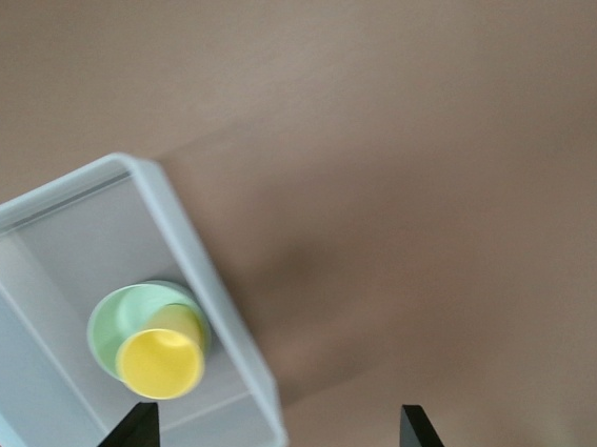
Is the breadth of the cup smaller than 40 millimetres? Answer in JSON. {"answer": false}
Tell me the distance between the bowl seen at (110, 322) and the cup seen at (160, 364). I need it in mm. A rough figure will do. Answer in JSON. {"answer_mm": 87}
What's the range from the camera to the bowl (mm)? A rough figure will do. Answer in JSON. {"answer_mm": 445}
